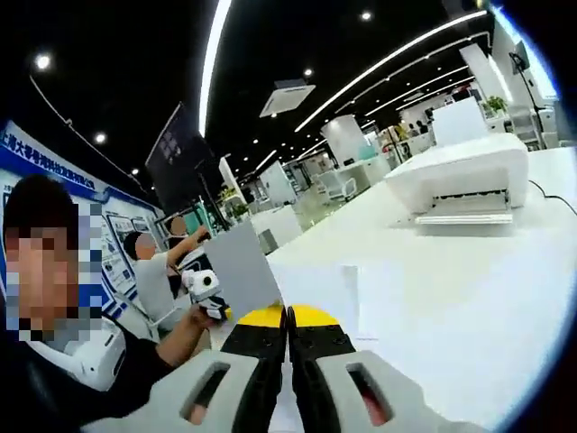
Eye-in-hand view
The depth of the surface at (312, 82) exceeds that of the surface at (215, 295) by 249cm.
The surface at (377, 170) has a depth from the camera of 339cm.
By my estimate, the surface at (365, 101) is 485cm from the camera.
The camera is separated from the surface at (216, 188) by 466cm.
The range from the camera to the surface at (168, 151) is 86cm.
Relative to the camera, the surface at (278, 154) sits at a depth of 495cm.
A string stretched from the surface at (168, 151) to the surface at (278, 154) would measure 433cm.
